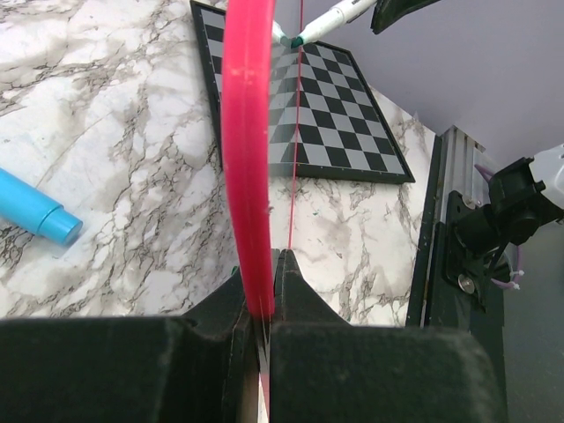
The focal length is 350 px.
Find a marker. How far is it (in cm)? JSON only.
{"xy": [314, 28], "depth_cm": 15.3}
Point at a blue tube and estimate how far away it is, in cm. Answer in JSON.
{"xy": [24, 206], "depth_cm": 26.8}
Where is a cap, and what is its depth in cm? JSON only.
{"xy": [59, 226], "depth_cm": 27.5}
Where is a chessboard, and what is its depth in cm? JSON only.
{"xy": [344, 140], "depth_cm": 51.4}
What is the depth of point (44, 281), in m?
0.273
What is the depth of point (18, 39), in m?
0.379
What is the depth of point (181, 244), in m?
0.340
